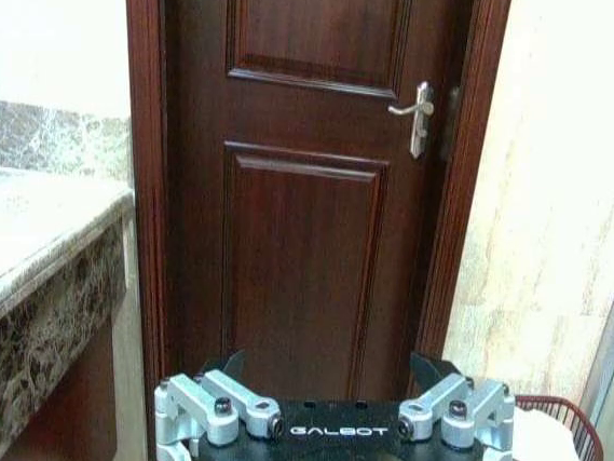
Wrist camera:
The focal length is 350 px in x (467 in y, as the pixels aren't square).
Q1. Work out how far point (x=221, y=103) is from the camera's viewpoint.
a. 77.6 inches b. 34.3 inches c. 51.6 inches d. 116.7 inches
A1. b.

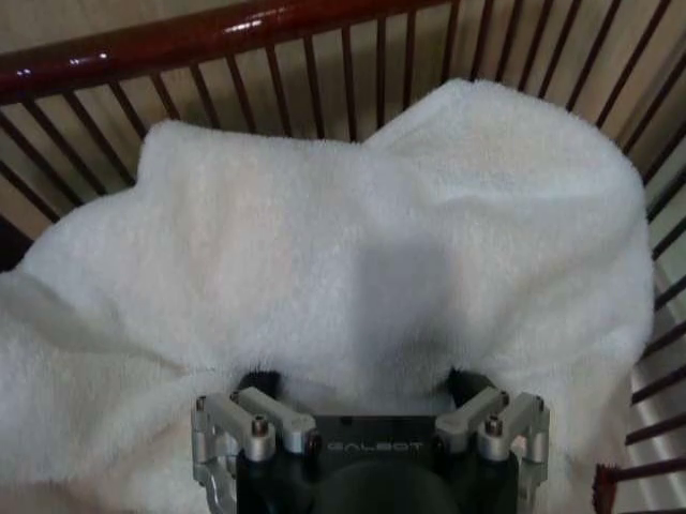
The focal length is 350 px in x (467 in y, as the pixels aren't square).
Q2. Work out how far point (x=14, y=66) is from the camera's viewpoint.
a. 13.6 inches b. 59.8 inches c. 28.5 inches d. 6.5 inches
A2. d.

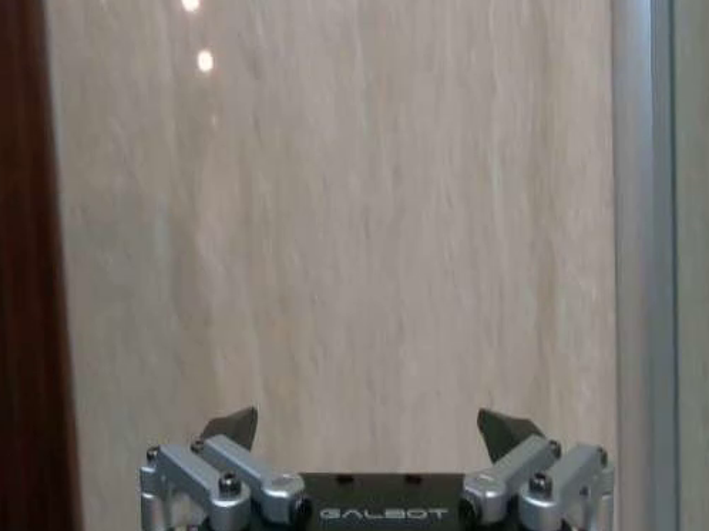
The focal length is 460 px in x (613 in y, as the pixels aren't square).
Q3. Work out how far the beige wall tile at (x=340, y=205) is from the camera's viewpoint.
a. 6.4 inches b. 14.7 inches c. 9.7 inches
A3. b.

